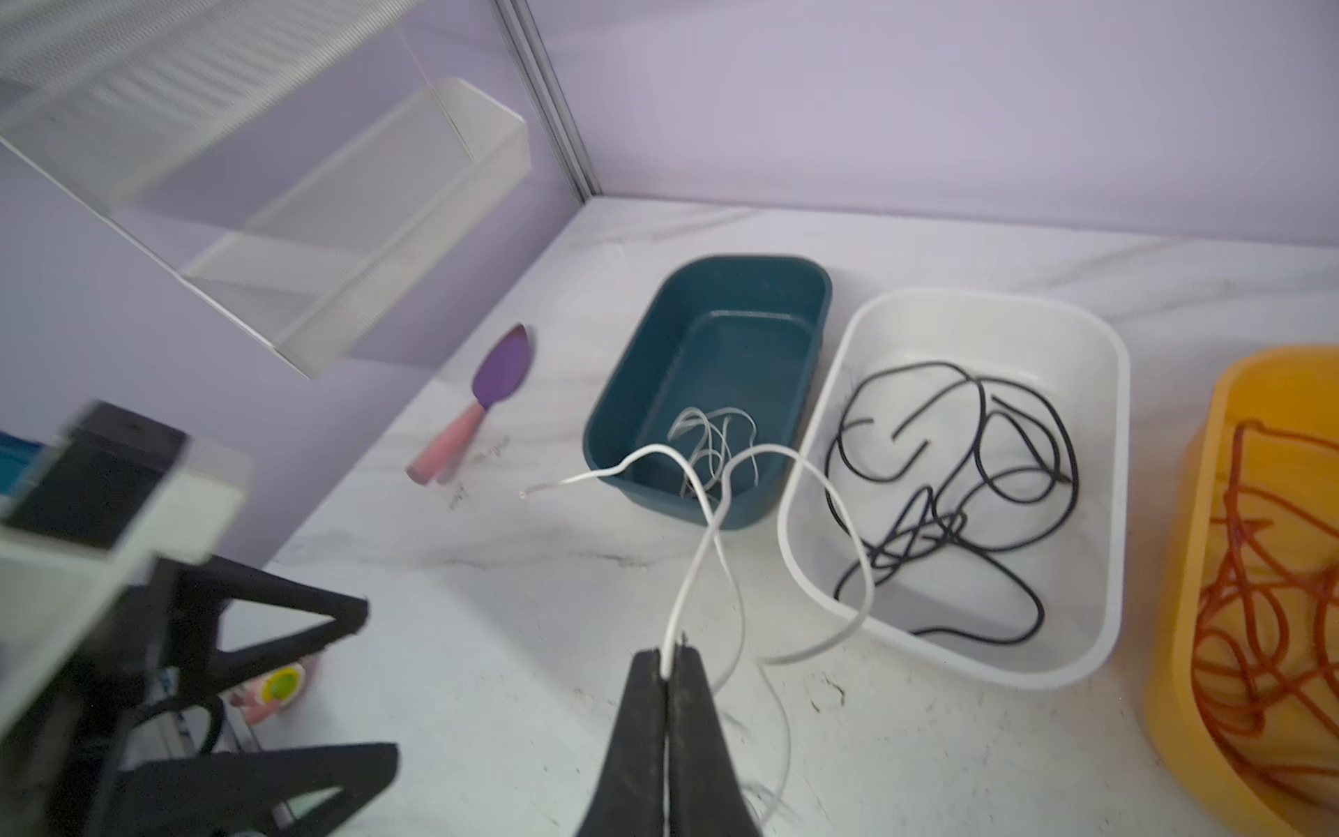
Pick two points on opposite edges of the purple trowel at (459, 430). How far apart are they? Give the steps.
Actual size ~ 19.8 cm
Endpoints: (421, 484), (528, 335)
Apparent size = sqrt((528 - 421)**2 + (484 - 335)**2) = 183 px
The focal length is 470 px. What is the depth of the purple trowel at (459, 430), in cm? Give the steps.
Distance from the camera = focal length * actual size / apparent size = 470 * 19.8 / 183 = 50.9 cm
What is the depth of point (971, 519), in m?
0.318
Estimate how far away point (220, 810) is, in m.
0.136
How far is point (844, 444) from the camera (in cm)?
37.5
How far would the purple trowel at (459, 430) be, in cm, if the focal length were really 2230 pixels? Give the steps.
Distance from the camera = focal length * actual size / apparent size = 2230 * 19.8 / 183 = 241.3 cm
